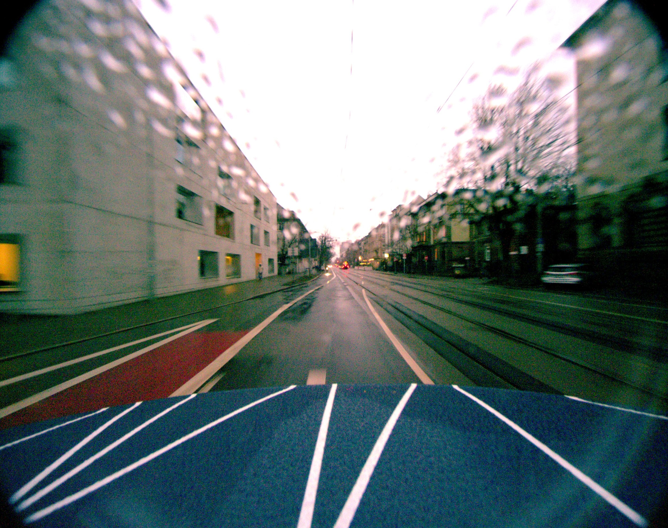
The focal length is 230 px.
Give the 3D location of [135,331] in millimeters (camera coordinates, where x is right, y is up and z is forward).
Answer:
(-5916, -1923, 6958)

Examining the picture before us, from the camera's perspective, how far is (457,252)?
125 feet

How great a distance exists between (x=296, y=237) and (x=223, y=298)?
35.9m

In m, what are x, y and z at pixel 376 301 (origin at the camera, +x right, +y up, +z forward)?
(1.82, -1.53, 10.32)

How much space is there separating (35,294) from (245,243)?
1621 cm

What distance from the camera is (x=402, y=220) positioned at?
62.2 m

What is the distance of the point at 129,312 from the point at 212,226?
9.15 metres

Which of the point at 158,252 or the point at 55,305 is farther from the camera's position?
the point at 158,252

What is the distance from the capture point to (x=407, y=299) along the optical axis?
10999 millimetres

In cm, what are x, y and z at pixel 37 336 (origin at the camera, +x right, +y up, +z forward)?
(-790, -185, 622)

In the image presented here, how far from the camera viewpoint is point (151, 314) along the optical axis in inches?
348

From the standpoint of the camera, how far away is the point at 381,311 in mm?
8344

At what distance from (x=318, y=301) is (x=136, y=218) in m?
9.11

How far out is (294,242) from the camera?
4449 centimetres

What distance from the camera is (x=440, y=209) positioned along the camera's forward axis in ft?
133

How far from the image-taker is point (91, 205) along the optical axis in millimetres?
8653

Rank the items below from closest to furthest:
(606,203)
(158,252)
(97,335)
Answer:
(97,335) → (158,252) → (606,203)

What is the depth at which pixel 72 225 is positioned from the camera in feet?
26.2

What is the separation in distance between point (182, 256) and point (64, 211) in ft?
19.9

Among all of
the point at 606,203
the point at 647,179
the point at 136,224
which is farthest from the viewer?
the point at 606,203

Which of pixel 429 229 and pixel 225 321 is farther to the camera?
pixel 429 229

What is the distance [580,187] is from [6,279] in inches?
1389

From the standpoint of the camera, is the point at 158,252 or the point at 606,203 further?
the point at 606,203
